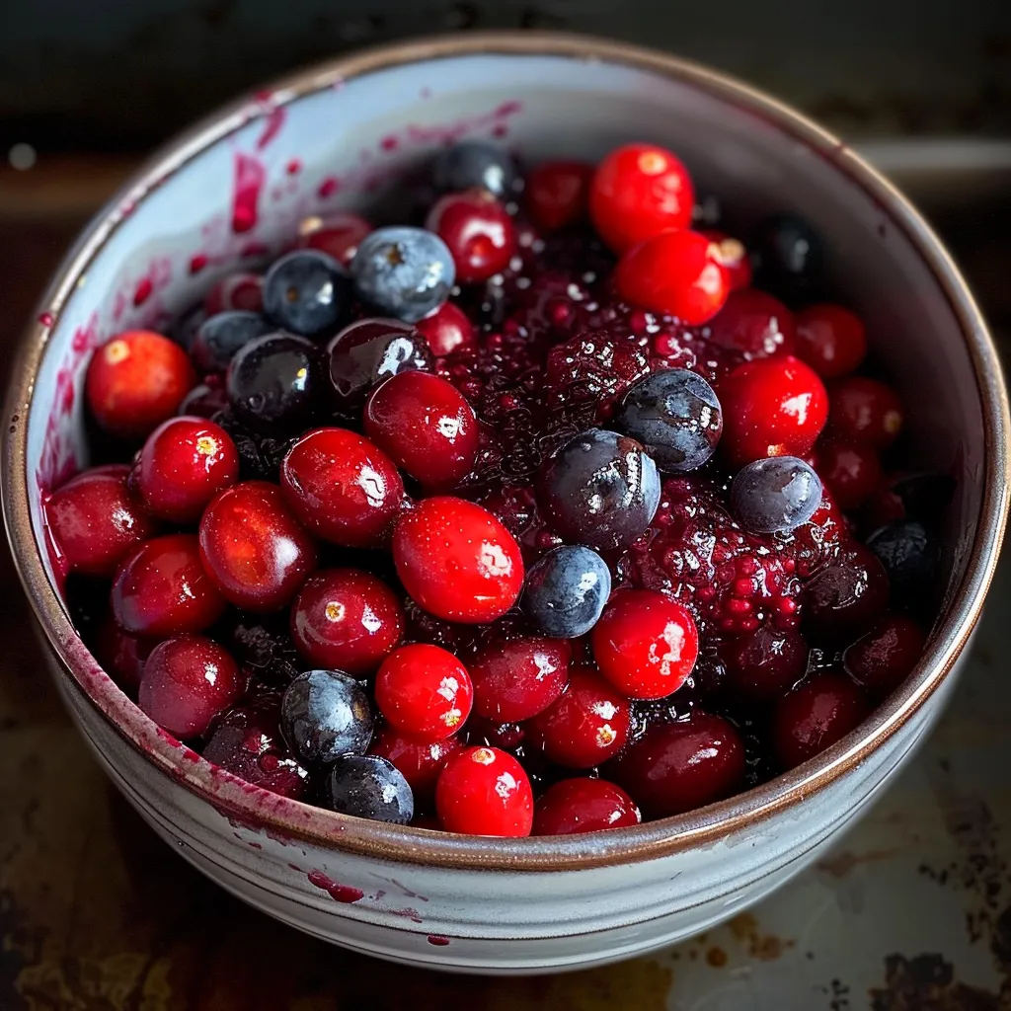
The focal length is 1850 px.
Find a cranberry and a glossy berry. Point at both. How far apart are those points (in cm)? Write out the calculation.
Cranberry: at (681, 765), depth ~ 25.1 cm
Glossy berry: at (457, 560), depth ~ 24.3 cm
Offset in the image plane ~ 4.1 cm
Depth offset = 25.1 - 24.3 = 0.8 cm
Straight-line distance = sqrt(offset in the image plane**2 + depth offset**2) = sqrt(4.1**2 + 0.8**2) = 4.2 cm
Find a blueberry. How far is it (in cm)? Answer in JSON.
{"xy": [599, 490], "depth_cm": 24.6}
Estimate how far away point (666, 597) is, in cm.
25.4
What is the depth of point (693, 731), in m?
0.253
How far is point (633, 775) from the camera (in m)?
0.255
